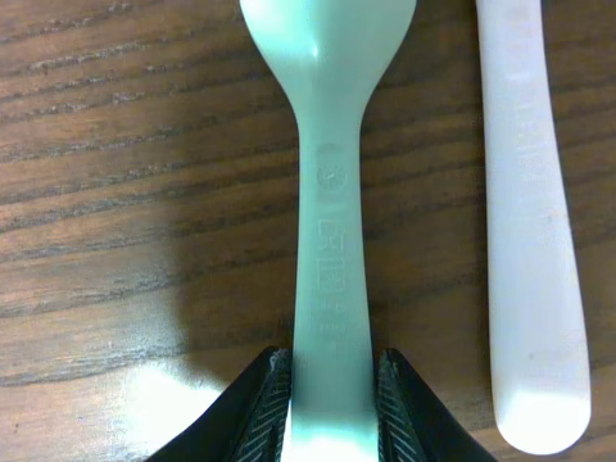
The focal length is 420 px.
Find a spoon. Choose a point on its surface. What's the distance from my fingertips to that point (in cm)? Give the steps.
Where the fingertips would meet: at (327, 382), depth ≈ 9.5 cm
Spoon: at (542, 398), depth ≈ 9.3 cm
Ahead = object depth − fingertip depth = 9.3 − 9.5 = -0.2 cm
Right of the fingertips ≈ 4.8 cm
Down from the fingertips ≈ 0.3 cm
Straight-line distance = √(ahead² + right² + down²) = √((-0.2)² + 4.8² + 0.3²) = 4.8 cm
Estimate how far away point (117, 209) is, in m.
0.089
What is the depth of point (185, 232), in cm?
9.0
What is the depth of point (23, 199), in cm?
8.7
